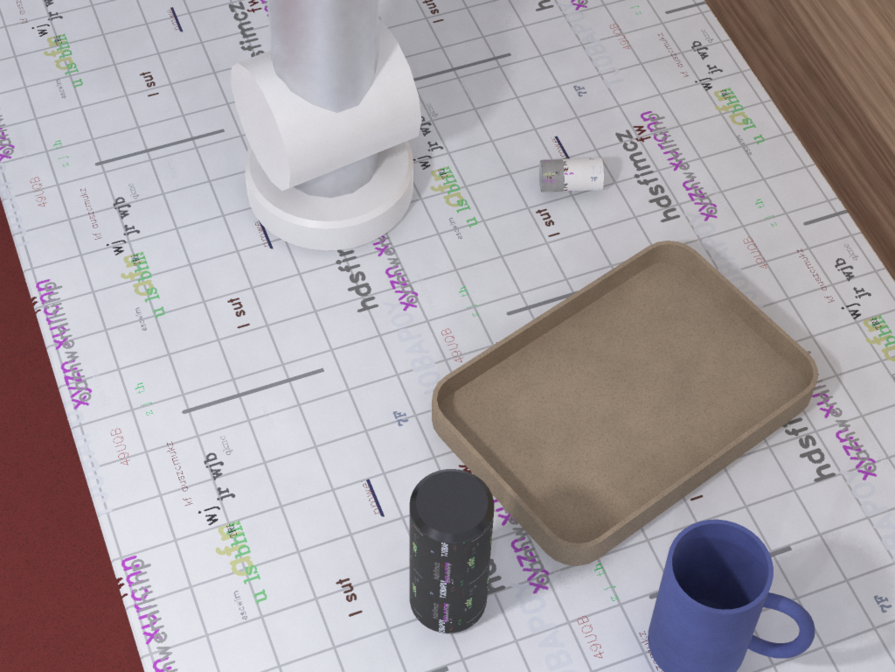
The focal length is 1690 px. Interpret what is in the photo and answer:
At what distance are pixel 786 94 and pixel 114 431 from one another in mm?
831

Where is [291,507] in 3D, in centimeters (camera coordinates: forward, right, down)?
(120.1, -11.1, 12.2)

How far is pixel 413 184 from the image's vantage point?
1380 millimetres

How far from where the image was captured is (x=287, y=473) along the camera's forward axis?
121.7 cm

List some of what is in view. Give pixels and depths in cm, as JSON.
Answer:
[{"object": "mug", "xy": [722, 582], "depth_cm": 113.3}, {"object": "can", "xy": [449, 549], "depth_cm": 104.6}]

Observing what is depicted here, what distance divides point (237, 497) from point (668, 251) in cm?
38.8

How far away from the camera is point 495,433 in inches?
48.69

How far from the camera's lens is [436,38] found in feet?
4.849

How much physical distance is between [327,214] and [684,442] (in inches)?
12.88

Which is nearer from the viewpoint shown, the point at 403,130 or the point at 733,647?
the point at 733,647

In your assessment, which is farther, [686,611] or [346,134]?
[346,134]

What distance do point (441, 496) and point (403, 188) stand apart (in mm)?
355

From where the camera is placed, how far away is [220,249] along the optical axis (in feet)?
4.384

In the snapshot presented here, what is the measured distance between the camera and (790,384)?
1267 millimetres

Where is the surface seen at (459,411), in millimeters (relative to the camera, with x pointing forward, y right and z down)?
(1247, 9, 56)

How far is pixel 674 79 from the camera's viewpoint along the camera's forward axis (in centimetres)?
145.5

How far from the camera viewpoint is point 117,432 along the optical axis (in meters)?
1.235

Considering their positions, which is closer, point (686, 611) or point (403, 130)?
point (686, 611)
